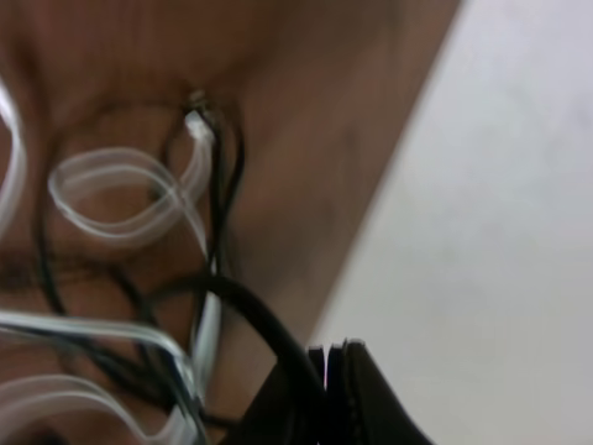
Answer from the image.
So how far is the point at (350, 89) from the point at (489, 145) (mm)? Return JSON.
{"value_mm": 156}

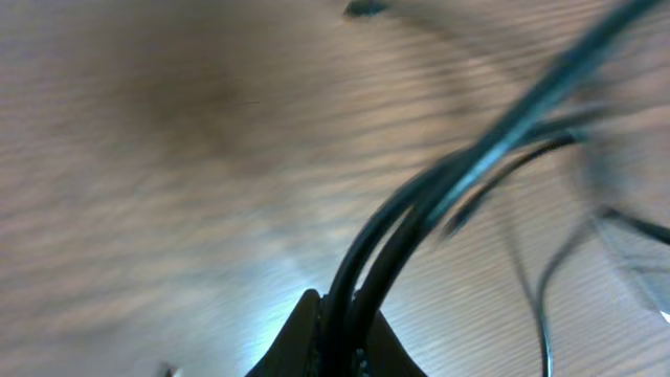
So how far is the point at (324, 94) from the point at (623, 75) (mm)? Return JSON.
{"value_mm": 239}

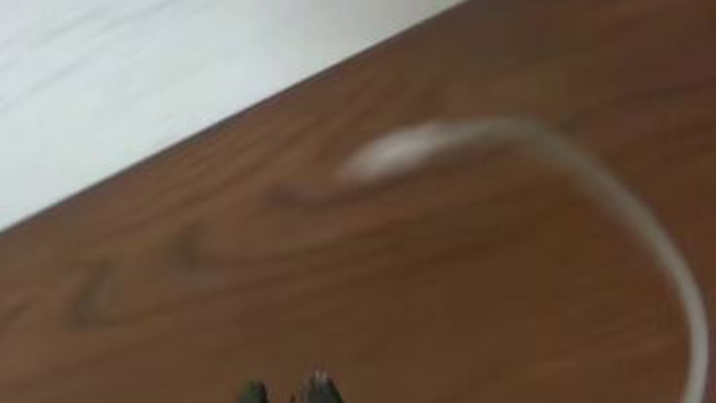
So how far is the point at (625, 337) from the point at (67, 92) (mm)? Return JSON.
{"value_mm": 341}

